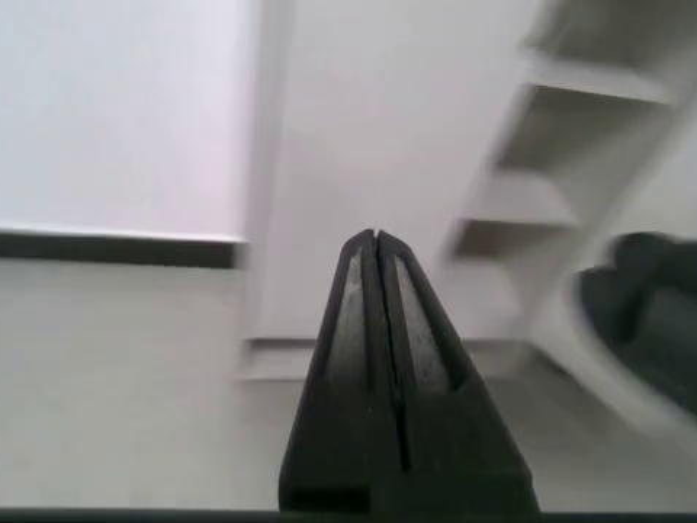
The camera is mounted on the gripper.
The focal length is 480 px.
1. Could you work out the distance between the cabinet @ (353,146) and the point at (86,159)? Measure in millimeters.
Somewhere around 356 millimeters.
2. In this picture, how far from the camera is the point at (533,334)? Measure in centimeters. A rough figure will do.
Depth: 60 centimeters.
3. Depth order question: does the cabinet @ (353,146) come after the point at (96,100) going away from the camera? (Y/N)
N
